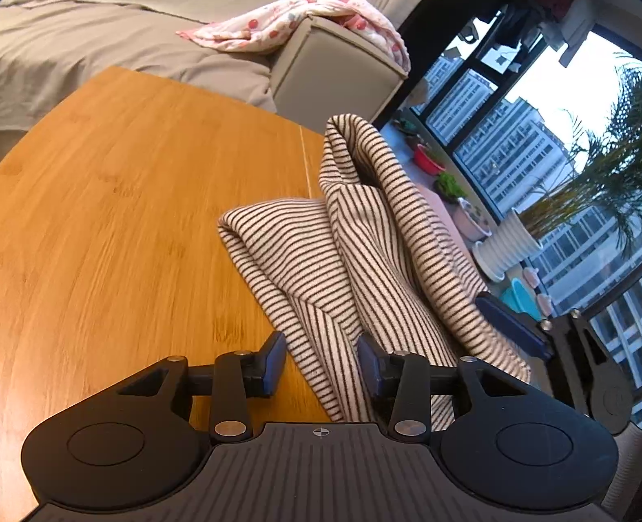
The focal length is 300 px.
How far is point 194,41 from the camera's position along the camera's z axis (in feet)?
1.866

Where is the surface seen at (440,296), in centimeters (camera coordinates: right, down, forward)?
(5.8, 1.7, 13.9)

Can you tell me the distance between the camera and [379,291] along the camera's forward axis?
146 mm

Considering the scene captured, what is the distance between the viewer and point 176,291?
0.153 metres

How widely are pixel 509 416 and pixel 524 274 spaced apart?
2.088m

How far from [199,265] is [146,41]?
67.2 cm

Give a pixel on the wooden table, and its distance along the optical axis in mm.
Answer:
(114, 200), 161 mm

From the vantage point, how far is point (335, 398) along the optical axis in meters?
0.149

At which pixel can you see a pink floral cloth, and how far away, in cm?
(277, 25), 56.4 cm

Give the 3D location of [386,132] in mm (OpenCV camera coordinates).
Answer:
(612, -1207, 2641)

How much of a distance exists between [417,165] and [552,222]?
1248 millimetres

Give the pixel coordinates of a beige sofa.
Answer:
(114,37)

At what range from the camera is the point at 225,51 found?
59.3 cm

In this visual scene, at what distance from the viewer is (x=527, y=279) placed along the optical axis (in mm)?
1671

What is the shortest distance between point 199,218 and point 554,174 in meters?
2.504

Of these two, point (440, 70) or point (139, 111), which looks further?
point (440, 70)

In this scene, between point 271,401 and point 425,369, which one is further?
point 271,401

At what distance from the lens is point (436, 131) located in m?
2.862

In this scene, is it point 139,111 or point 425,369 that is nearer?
point 425,369

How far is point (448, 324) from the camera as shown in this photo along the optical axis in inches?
5.37
